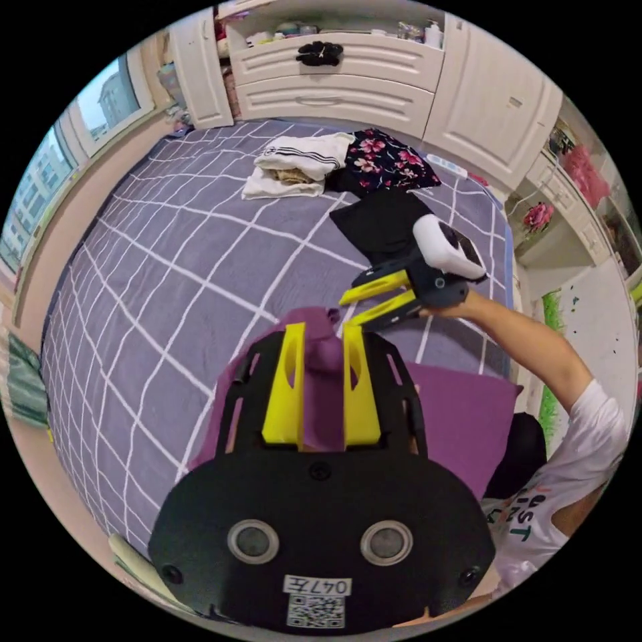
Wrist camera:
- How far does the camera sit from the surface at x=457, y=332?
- The camera is 36.4 centimetres from the surface at x=457, y=332.
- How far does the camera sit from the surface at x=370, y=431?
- The camera is 6.3 centimetres from the surface at x=370, y=431.
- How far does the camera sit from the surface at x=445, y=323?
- The camera is 37.0 centimetres from the surface at x=445, y=323.
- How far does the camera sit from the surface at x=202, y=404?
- The camera is 31.3 centimetres from the surface at x=202, y=404.
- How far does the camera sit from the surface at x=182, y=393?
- The camera is 31.7 centimetres from the surface at x=182, y=393.
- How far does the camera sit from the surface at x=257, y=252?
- The camera is 41.1 centimetres from the surface at x=257, y=252.
